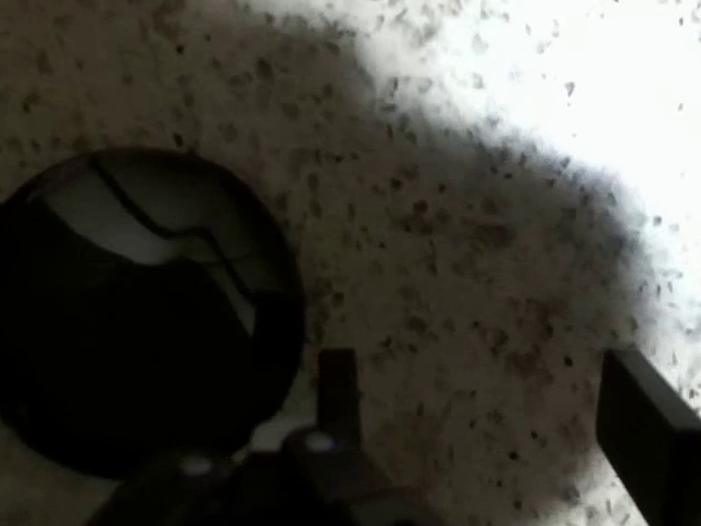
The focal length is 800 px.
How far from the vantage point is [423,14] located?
179mm

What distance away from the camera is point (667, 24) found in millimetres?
181

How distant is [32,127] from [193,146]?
1.42 inches

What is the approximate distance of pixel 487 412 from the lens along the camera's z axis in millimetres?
195

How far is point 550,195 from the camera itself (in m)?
0.187

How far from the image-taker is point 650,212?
0.189 m

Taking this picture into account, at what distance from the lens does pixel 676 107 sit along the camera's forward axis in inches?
7.27

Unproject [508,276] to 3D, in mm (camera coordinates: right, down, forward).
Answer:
(37, 3, 190)

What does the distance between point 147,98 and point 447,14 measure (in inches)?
2.71

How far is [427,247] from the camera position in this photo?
187 millimetres

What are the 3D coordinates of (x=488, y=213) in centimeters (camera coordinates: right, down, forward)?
(3.2, -1.1, 18.7)

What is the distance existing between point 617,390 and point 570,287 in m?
0.041

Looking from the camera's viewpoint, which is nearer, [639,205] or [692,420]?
[692,420]

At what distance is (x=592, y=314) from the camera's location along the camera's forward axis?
0.630 feet

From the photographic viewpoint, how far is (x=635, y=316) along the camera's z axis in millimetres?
193

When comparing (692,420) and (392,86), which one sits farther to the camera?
(392,86)

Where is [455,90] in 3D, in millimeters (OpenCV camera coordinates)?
(24, -39, 182)

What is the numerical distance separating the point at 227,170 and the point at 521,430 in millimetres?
95

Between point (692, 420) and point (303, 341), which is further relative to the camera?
point (303, 341)

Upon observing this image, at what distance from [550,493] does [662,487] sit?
0.226ft
